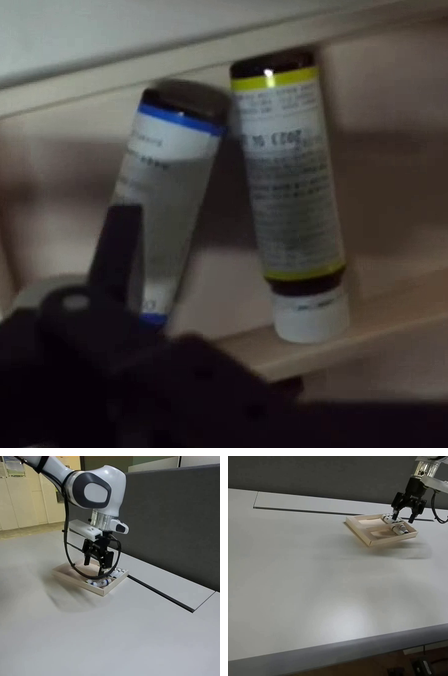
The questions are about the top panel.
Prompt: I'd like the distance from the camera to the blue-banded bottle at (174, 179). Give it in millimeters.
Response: About 188 millimeters

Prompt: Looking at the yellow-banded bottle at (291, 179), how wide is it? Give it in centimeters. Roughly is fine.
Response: About 2 centimeters

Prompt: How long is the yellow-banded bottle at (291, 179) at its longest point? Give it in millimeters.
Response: About 80 millimeters

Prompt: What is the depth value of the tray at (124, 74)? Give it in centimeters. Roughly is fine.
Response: About 19 centimeters

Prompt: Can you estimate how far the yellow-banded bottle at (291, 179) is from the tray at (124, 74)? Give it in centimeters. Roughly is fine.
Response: About 5 centimeters

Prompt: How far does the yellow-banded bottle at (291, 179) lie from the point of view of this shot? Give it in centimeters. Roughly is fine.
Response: About 19 centimeters

